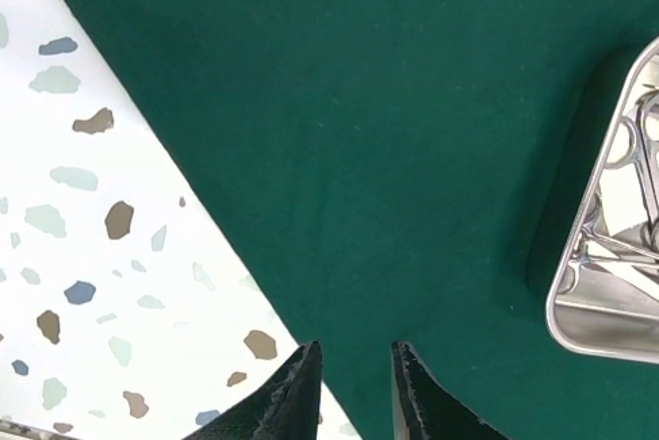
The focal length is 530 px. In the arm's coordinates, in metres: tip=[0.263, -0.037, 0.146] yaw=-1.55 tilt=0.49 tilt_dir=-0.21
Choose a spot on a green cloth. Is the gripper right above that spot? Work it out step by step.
Green cloth: pixel (360, 95)
Where the gripper would land: (335, 218)
Error right in the image ≈ 0.013 m
Error up in the image ≈ 0.061 m
Image right, in the arm's axes = (cos(yaw), sin(yaw)) = (cos(-1.55), sin(-1.55)) = (0.021, -1.000)
Image up, in the arm's axes = (-sin(yaw), cos(yaw)) = (1.000, 0.021)
Move = error right · image right + error up · image up = 0.013 · (0.021, -1.000) + 0.061 · (1.000, 0.021) = (0.061, -0.012) m
New position = tip + move = (0.263, -0.037) + (0.061, -0.012) = (0.324, -0.049) m
Length of the move = √(0.061² + (-0.012)²) = 0.062 m
Lined up (within 0.02 m)? 0.062 ≥ 0.02, so no
